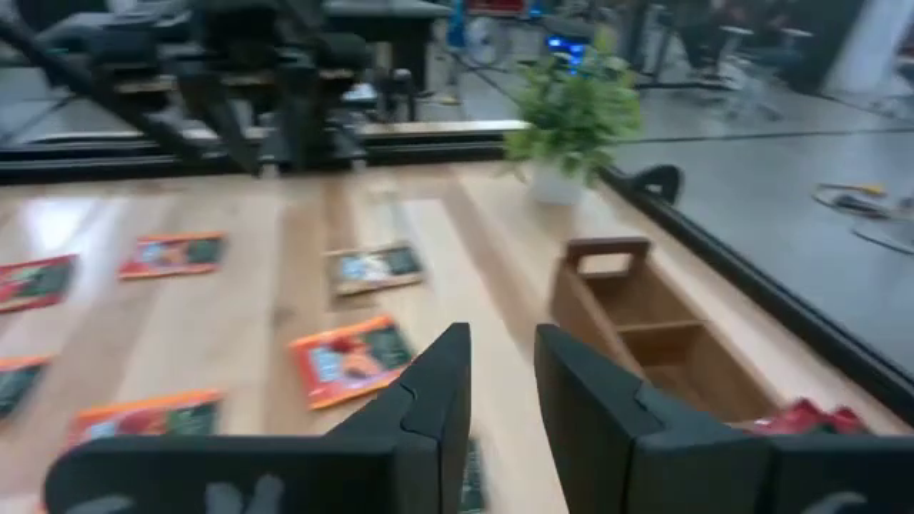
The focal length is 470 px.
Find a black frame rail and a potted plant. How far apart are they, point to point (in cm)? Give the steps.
Black frame rail: pixel (649, 187), depth ≈ 56.2 cm
Potted plant: pixel (579, 97), depth ≈ 46.1 cm
Offset across the image ≈ 13.4 cm
Depth offset = 56.2 - 46.1 = 10.1 cm
Distance = √(offset across the image² + depth offset²) = √(13.4² + 10.1²) = 16.8 cm
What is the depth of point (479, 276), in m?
0.41
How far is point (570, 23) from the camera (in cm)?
481.3
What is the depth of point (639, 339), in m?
0.30
